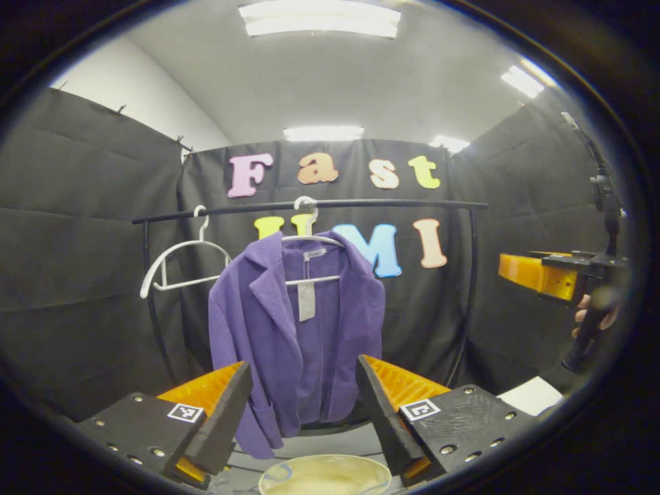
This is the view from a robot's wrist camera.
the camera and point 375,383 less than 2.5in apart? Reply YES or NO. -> NO
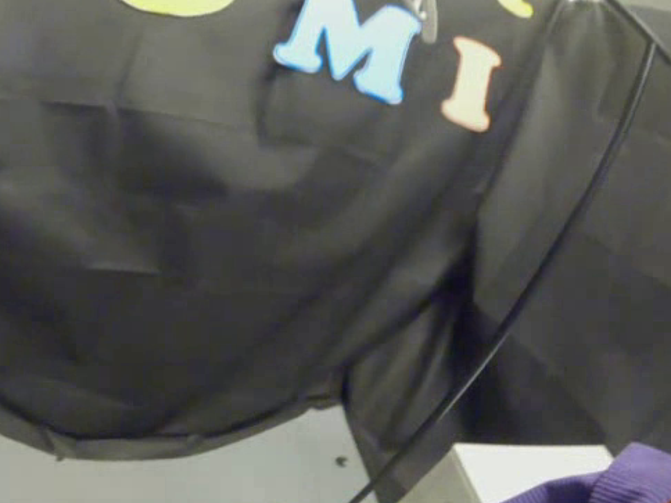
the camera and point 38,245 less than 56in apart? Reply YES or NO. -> YES
